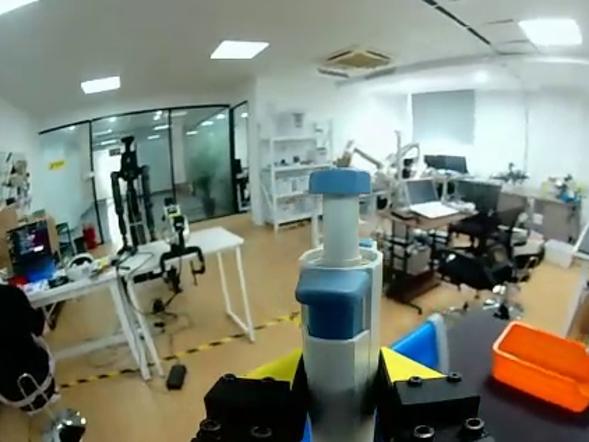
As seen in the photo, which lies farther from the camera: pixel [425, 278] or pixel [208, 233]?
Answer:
pixel [425, 278]
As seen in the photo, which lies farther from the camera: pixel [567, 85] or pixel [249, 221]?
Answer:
pixel [249, 221]
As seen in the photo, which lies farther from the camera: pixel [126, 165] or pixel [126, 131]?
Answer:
pixel [126, 131]
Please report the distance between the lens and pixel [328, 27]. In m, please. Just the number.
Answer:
2.72
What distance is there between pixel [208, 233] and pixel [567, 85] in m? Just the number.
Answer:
5.21
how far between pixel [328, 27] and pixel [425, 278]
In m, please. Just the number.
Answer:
2.82
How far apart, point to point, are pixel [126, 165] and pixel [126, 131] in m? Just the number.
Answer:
3.05
